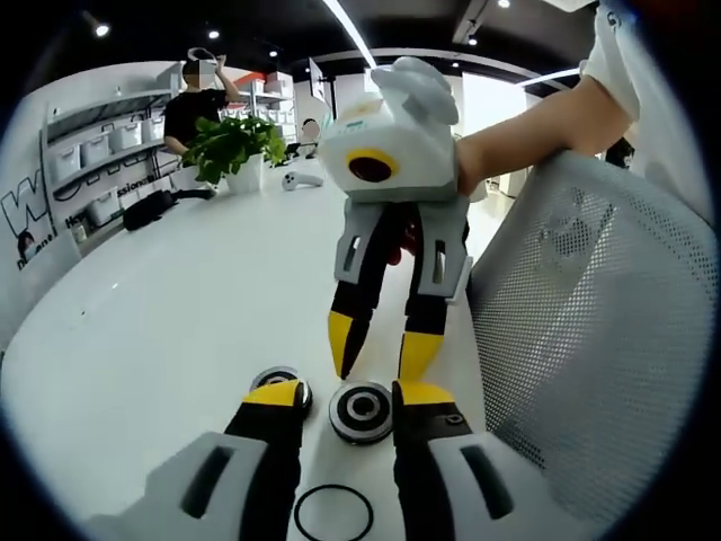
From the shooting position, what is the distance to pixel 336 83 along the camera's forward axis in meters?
4.349

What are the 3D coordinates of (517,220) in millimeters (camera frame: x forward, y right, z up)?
(204, 170, 57)

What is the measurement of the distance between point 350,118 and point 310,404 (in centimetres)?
17.1

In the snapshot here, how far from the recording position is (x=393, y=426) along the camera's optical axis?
0.354 feet

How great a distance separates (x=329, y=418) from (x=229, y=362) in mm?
100

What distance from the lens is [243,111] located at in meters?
2.610

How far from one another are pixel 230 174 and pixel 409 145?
0.759 meters

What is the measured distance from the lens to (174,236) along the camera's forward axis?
447 millimetres

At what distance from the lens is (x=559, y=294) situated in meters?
0.140

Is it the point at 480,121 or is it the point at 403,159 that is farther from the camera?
the point at 480,121

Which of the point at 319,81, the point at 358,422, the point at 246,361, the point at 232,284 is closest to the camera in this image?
the point at 358,422

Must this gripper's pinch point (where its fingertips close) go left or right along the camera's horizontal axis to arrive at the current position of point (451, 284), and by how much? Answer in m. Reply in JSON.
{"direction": "right", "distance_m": 0.051}

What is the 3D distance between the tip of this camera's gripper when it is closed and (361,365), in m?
0.061

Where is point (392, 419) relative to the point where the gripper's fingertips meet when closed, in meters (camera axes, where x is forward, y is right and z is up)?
(0.004, 0.018, -0.026)

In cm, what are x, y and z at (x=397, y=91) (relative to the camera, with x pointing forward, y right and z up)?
(9.4, 2.1, 9.3)

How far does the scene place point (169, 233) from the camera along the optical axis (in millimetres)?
463

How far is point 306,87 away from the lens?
14.230 feet

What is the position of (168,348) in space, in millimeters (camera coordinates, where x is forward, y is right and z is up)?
(178, -192, -76)

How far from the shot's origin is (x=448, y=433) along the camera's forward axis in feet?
0.207

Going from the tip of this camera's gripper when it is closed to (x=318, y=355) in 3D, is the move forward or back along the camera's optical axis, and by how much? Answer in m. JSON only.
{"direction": "forward", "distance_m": 0.069}

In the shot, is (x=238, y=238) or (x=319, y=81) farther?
(x=319, y=81)

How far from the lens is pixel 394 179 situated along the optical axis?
12.3 centimetres

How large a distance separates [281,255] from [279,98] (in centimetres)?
454.8

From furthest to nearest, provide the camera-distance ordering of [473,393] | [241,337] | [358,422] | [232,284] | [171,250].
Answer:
[171,250] > [232,284] > [241,337] > [473,393] > [358,422]

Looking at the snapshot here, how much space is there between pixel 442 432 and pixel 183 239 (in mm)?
557

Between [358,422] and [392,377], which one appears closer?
[358,422]

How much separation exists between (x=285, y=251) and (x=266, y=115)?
4.026 m
